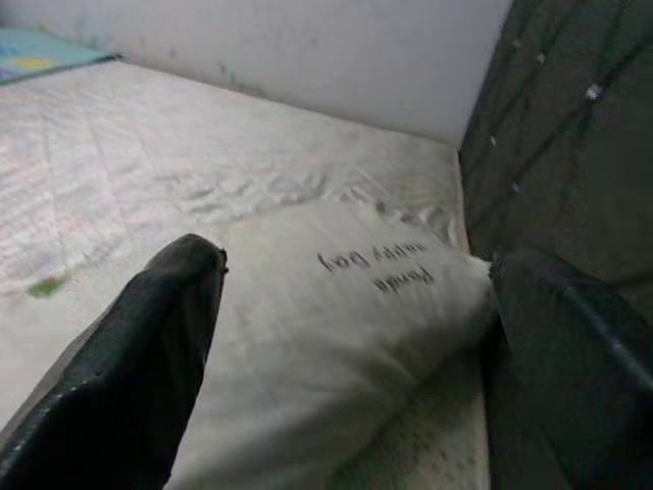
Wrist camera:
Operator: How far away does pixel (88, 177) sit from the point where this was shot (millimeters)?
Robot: Roughly 771 millimeters.
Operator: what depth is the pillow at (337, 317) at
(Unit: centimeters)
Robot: Depth: 36.8 centimeters.
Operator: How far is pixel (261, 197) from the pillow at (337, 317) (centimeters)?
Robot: Around 49.0 centimeters.
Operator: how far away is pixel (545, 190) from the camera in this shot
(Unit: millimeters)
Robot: Somewhere near 501 millimeters.
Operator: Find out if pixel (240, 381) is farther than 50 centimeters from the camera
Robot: no
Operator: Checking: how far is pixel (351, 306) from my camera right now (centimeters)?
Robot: 38.3 centimeters.
